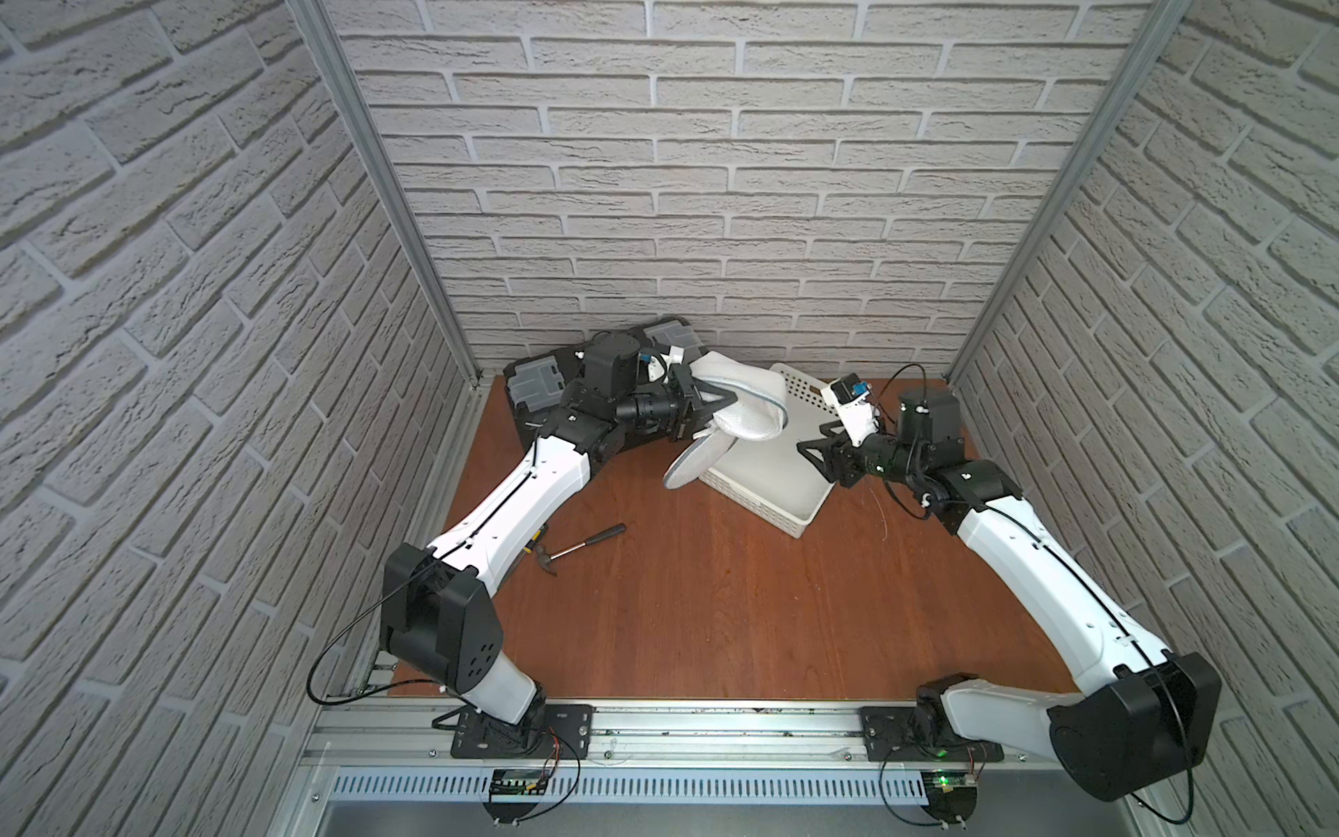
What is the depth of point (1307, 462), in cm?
54.5
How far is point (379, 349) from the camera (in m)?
0.90
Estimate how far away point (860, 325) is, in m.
1.17
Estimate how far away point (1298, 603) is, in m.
0.56
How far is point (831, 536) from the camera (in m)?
0.96
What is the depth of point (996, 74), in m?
0.78
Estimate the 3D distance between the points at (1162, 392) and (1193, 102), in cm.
38.8
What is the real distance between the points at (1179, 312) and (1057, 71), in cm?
41.1
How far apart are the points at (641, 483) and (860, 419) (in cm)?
50.7
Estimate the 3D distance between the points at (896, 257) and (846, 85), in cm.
35.1
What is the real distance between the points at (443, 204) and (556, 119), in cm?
28.0
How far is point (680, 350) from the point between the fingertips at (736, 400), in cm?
11.5
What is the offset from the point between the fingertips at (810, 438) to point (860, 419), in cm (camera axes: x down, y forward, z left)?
-2.8, -10.7, -4.2
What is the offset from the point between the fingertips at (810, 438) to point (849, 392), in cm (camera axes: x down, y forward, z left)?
-6.3, -12.2, -2.3
